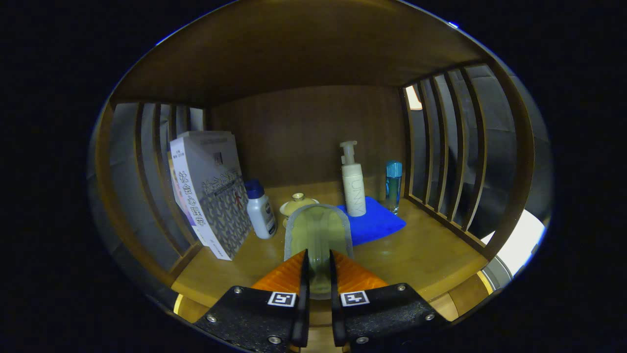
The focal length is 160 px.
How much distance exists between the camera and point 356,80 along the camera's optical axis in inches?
11.32

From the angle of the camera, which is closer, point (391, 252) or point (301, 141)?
point (391, 252)

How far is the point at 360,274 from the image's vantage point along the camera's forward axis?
0.297 ft

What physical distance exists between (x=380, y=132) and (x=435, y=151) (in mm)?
149

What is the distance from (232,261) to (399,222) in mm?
320

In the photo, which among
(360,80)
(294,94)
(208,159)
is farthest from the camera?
(294,94)

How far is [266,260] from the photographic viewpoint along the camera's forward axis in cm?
23.3

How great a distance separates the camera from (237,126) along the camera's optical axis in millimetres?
341

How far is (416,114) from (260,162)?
0.41 meters

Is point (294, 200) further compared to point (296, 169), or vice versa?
point (296, 169)

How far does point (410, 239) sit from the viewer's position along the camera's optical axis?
0.789 ft

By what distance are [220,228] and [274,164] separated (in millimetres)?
215

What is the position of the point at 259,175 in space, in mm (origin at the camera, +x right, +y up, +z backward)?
(-147, 20, -382)

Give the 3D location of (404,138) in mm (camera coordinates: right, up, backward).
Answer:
(231, 134, -368)

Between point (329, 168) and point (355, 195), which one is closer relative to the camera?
point (355, 195)

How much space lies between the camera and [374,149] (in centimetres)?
37.6

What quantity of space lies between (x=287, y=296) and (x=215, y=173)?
24.8cm

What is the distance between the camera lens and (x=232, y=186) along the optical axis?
28.6cm

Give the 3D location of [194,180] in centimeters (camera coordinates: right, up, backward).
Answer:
(-17.4, 0.4, -17.6)

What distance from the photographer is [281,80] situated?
26.1 cm

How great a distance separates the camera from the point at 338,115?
0.35 meters

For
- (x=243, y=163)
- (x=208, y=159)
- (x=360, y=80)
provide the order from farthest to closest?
1. (x=243, y=163)
2. (x=360, y=80)
3. (x=208, y=159)

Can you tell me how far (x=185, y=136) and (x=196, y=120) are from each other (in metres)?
0.20
